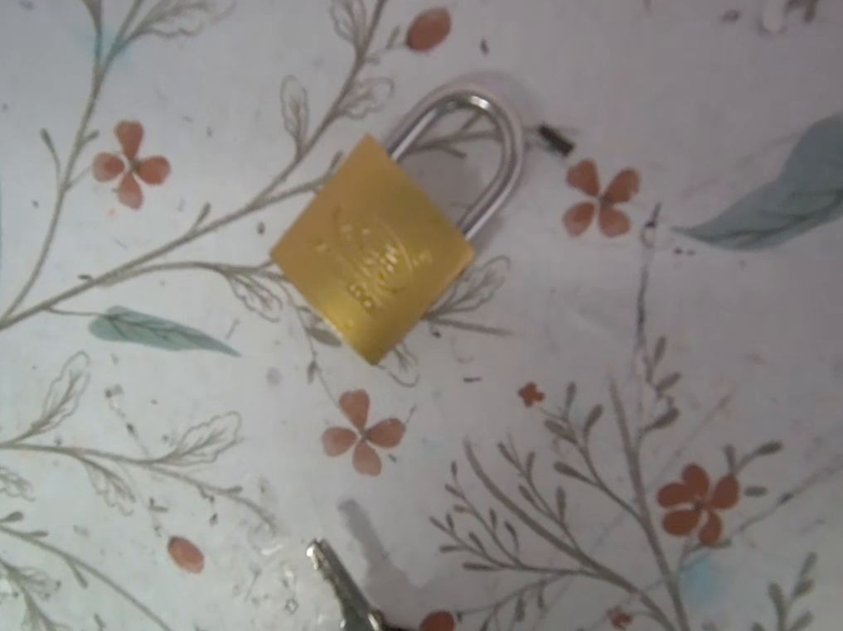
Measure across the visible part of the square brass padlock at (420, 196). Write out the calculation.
Actual size ≈ 4.4 cm
Opposite edges: (321, 318), (496, 104)
Size in the image = sqrt((496 - 321)^2 + (318 - 104)^2) = 276 px
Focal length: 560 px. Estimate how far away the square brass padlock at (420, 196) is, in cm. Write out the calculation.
Distance from the camera = focal length * actual size / size in the image = 560 * 4.4 / 276 = 8.9 cm
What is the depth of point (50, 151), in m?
0.10
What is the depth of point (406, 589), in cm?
10.2
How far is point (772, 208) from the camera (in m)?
0.09
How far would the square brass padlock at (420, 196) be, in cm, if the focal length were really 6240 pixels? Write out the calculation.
Distance from the camera = focal length * actual size / size in the image = 6240 * 4.4 / 276 = 99.5 cm
